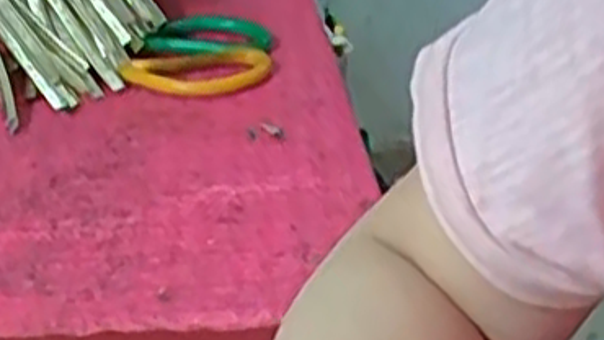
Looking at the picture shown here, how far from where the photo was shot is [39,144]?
61.5 cm

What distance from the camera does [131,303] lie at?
49.2 centimetres

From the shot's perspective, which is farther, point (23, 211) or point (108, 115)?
point (108, 115)

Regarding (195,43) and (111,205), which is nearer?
(111,205)

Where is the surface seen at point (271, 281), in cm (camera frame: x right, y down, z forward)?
(-1.5, 5.4, 51.0)

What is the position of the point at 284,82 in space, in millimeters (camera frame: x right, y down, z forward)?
(-11, -56, 684)

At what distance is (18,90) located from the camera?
651 mm

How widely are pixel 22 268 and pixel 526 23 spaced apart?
12.26 inches

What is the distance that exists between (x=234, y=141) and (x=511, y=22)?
33.0 centimetres

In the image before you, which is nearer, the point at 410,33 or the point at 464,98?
the point at 464,98

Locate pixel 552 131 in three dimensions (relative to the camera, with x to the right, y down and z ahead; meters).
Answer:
(0.068, -0.010, 0.289)

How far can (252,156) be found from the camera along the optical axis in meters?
0.61

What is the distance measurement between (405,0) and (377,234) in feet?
4.21

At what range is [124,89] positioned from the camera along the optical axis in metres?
0.67

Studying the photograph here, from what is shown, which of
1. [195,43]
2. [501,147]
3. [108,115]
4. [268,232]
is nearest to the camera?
[501,147]

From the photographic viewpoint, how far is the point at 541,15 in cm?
29.5

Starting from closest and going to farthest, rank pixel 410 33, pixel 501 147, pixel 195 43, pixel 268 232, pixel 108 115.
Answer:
pixel 501 147 → pixel 268 232 → pixel 108 115 → pixel 195 43 → pixel 410 33

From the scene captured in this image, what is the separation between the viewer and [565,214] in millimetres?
295

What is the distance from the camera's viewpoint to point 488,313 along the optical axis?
1.093ft

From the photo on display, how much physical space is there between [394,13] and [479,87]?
4.232 feet

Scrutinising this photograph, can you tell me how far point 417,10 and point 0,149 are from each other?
3.533ft

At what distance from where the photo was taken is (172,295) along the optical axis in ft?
1.64

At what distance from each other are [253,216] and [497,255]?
0.843ft
